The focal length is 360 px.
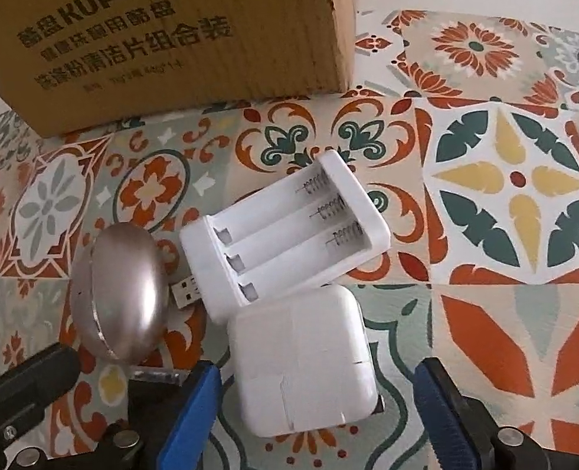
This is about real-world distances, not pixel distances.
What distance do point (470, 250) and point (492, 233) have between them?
14mm

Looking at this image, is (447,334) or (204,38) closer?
(447,334)

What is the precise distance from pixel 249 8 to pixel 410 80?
94 mm

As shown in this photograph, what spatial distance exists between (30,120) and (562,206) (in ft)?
1.080

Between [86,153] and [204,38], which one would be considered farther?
[86,153]

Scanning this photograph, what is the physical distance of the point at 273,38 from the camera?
14.5 centimetres

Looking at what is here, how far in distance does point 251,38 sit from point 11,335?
0.717ft

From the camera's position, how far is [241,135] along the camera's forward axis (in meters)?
0.185

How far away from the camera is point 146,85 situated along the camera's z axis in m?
0.180

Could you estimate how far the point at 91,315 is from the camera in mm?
130

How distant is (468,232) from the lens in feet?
0.448

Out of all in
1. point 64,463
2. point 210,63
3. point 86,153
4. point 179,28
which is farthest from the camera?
point 86,153

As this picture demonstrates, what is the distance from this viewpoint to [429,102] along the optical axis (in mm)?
168

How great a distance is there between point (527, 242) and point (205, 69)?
170 mm

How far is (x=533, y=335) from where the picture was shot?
113 mm

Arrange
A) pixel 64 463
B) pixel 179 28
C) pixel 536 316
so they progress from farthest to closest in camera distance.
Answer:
pixel 179 28
pixel 536 316
pixel 64 463

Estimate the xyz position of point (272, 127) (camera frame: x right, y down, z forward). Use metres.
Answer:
(-0.009, -0.055, 0.181)

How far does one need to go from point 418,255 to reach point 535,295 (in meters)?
0.052

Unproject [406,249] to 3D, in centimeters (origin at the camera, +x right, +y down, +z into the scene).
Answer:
(4.6, 0.5, 14.0)

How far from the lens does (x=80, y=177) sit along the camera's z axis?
0.683ft

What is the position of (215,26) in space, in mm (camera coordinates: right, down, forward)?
(-34, -93, 141)

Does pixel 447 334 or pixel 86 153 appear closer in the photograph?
pixel 447 334

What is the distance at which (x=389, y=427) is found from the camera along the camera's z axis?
0.114m
